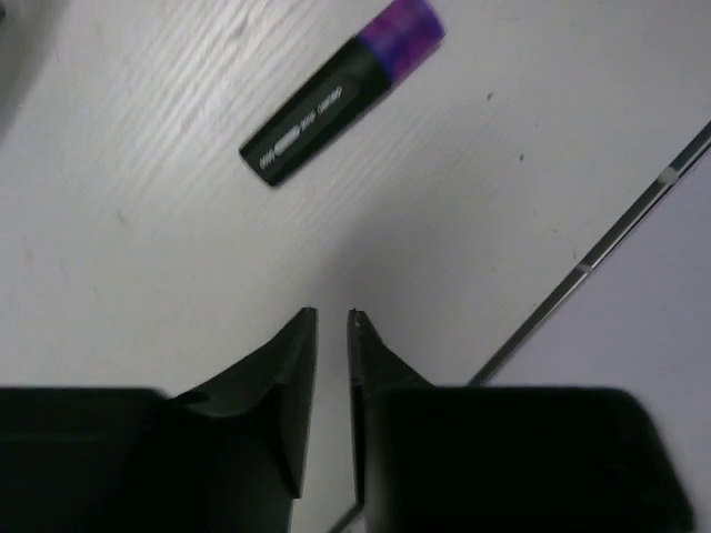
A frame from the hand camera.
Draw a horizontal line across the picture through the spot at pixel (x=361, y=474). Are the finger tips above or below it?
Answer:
The finger tips appear above the spot at pixel (x=361, y=474) in the picture.
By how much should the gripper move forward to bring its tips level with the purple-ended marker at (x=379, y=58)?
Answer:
About 10.8 cm.
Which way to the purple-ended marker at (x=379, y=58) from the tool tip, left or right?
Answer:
I'm going with right.
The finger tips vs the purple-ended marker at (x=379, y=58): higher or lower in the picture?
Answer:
The finger tips are lower in the picture.
